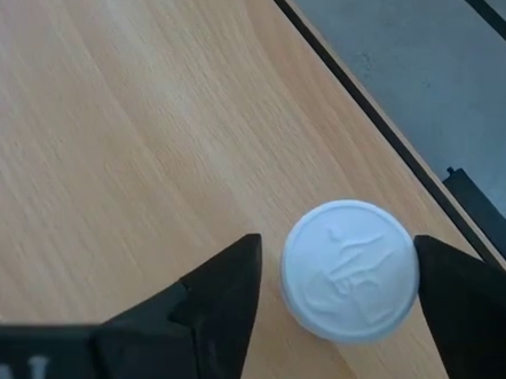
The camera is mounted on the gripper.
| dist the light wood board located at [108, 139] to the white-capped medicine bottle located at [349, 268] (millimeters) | 146 |
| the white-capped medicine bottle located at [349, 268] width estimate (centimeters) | 3.5 |
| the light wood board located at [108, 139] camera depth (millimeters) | 180 |
